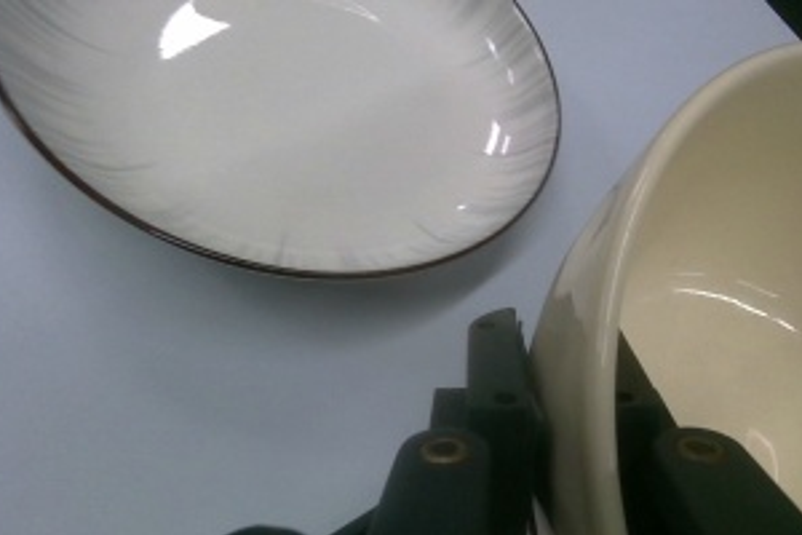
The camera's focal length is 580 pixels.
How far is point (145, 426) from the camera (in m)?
0.158
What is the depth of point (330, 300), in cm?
19.1
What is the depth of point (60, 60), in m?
0.172
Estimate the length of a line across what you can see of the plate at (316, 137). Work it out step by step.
Physical size ≈ 16.1 cm
Opposite edges: (30, 137), (557, 137)
Size in the image = 557 − 30 = 527 px
